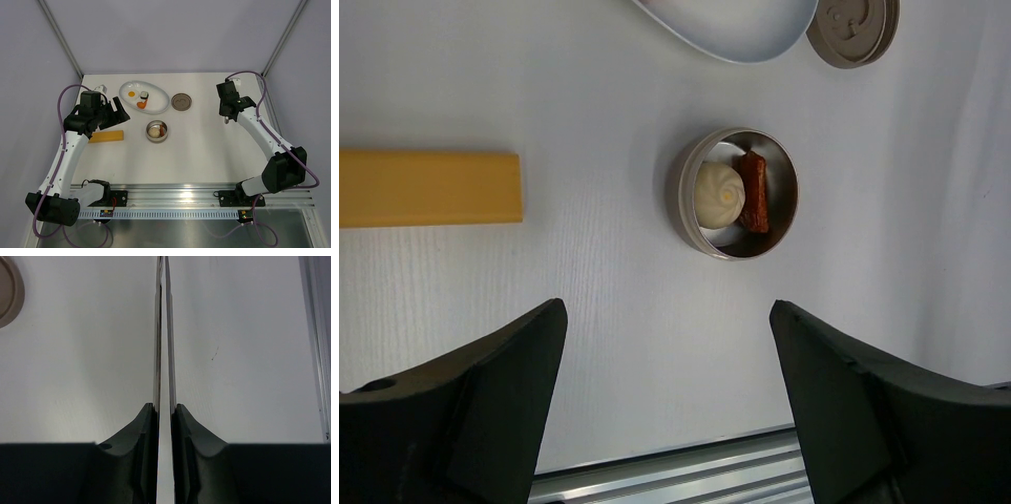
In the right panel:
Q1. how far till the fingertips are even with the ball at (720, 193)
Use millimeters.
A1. 184

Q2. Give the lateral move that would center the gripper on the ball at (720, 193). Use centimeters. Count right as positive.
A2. 3.8

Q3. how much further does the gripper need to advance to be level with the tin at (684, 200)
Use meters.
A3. 0.174

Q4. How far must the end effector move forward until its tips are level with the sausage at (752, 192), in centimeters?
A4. 20.4

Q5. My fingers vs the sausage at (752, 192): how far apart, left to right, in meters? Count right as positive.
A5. 0.070

